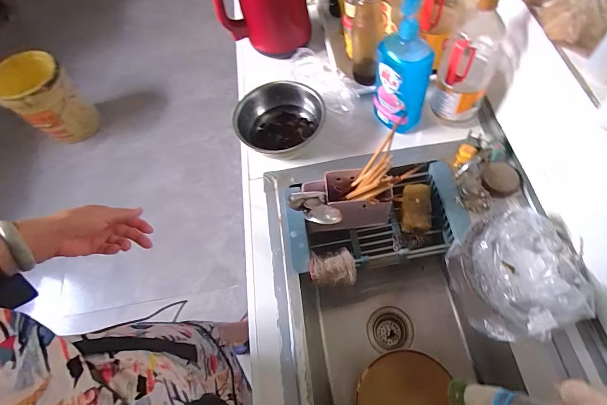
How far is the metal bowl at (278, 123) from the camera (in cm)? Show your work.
Edge pixels: (232, 118), (324, 118)
Physical size ≈ 21.8 cm
Apparent size = 324 - 232 = 92 px
Focal length ≈ 340 px
Depth = focal length · physical size / apparent size = 340 · 21.8 / 92 = 80.6 cm
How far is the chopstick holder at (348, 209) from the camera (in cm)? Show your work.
Edge pixels: (307, 222), (388, 221)
Physical size ≈ 17.9 cm
Apparent size = √((388 - 307)² + (222 - 221)²) = 81 px
Depth = focal length · physical size / apparent size = 340 · 17.9 / 81 = 75.1 cm
